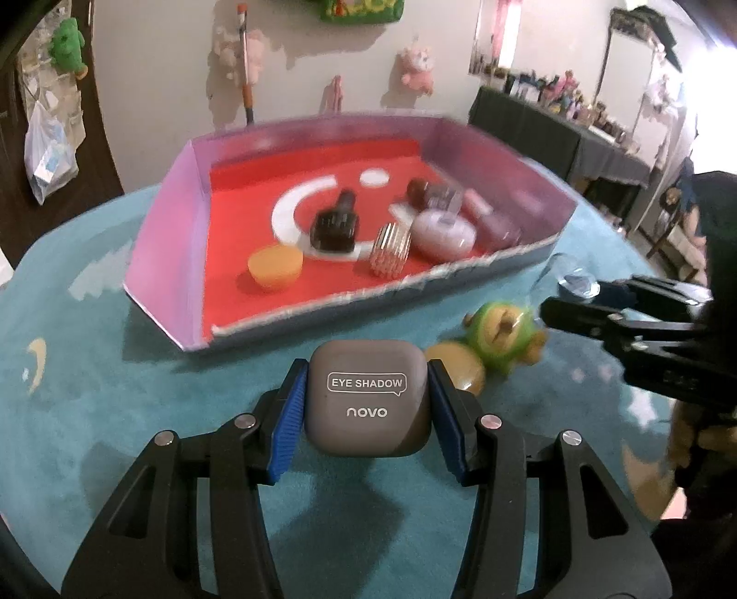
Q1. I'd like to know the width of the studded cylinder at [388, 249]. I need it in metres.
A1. It's about 0.024 metres across.

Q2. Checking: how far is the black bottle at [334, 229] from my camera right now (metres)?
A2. I'd say 0.201 metres.

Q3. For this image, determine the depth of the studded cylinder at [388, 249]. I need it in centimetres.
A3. The depth is 18.2 centimetres.

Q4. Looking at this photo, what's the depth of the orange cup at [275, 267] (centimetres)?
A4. Roughly 17.3 centimetres from the viewpoint.

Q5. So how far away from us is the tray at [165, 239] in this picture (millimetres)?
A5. Depth: 150 millimetres.

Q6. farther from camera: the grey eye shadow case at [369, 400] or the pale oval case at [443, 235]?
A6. The pale oval case is farther.

